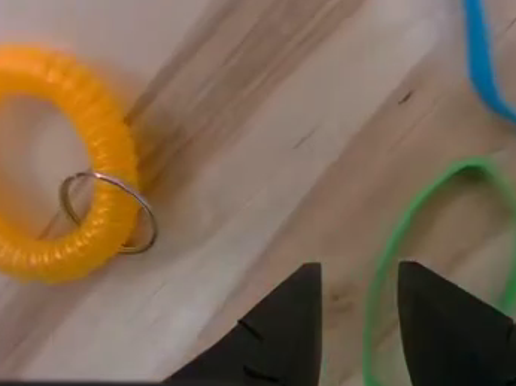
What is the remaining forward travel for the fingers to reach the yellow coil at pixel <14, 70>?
0.9 centimetres
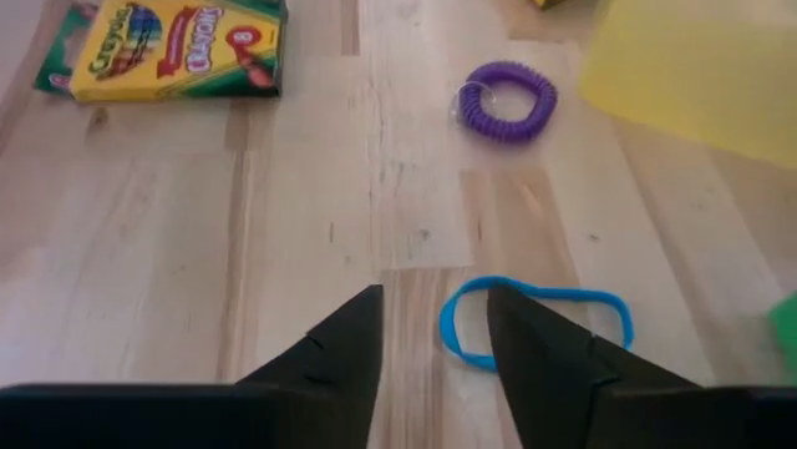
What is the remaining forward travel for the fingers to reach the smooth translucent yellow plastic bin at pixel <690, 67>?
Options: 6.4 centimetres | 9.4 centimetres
9.4 centimetres
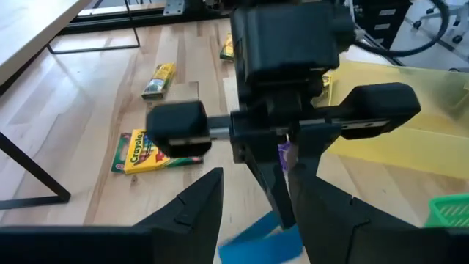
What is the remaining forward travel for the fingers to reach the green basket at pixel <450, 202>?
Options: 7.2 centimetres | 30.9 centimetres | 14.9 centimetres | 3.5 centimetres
7.2 centimetres
